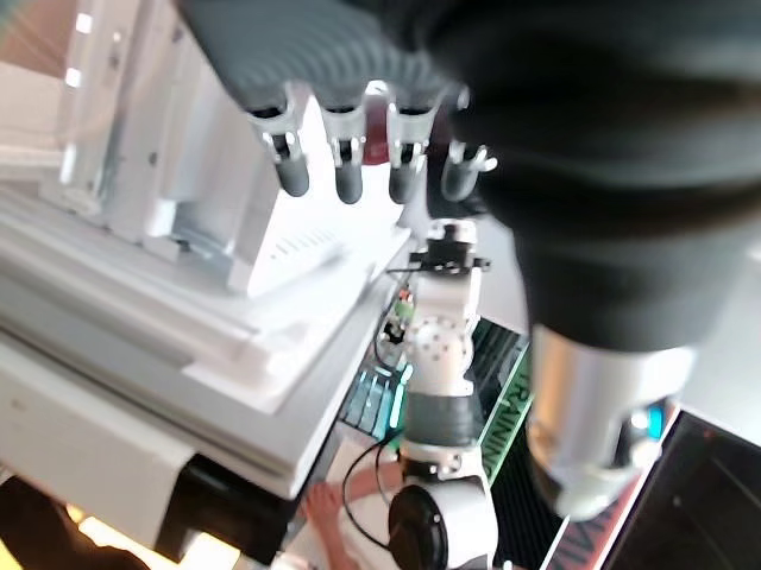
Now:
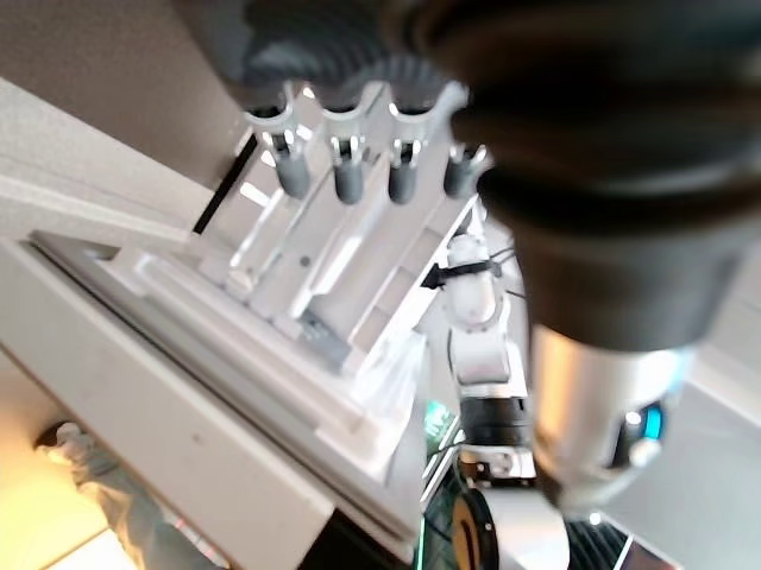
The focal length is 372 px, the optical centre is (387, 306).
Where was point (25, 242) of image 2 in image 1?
out of view
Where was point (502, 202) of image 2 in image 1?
on the gripper
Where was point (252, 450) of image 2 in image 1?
[84, 409]
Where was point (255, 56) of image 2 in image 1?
on the gripper
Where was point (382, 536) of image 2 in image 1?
[256, 475]
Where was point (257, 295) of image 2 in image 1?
[113, 214]
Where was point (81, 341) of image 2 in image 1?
out of view
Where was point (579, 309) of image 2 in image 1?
on the gripper
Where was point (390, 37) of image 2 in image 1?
on the gripper
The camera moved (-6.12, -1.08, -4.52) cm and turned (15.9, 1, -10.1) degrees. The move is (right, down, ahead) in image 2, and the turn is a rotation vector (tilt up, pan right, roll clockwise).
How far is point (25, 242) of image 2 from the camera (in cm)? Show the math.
Match in image 1: out of view, so can't triangulate
Depth ≈ 20.1 cm
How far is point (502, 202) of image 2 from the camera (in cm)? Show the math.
Match in image 1: it moves with the camera, so can't triangulate
Depth ≈ 6.7 cm
